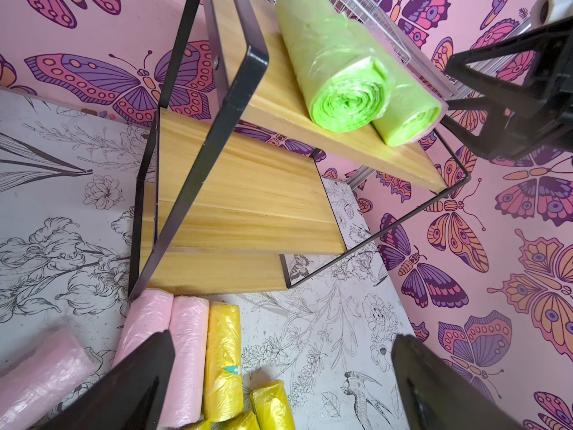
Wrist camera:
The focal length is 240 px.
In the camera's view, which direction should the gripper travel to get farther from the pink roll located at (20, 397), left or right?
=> right
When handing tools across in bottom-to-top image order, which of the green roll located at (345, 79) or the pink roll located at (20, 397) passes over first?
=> the pink roll
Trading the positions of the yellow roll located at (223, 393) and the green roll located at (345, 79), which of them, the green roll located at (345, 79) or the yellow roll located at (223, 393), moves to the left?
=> the green roll
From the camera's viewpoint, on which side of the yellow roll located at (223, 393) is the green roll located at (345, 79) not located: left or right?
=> left
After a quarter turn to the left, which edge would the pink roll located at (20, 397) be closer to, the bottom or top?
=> bottom
